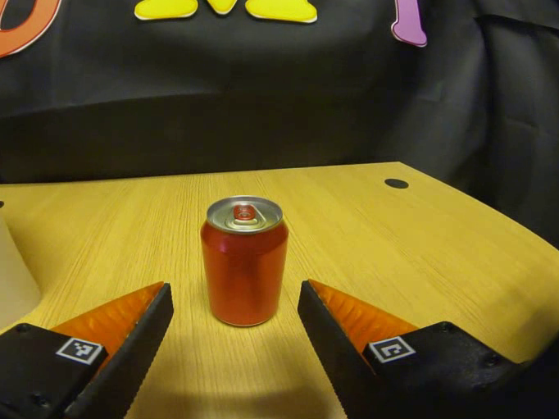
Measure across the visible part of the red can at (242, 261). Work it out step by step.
Physical size ≈ 5.6 cm
Endpoints: (204, 261), (284, 261)
Size in pixels = 284 − 204 = 80 px
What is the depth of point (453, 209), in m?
0.37
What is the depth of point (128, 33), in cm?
38.4
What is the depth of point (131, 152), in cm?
49.4
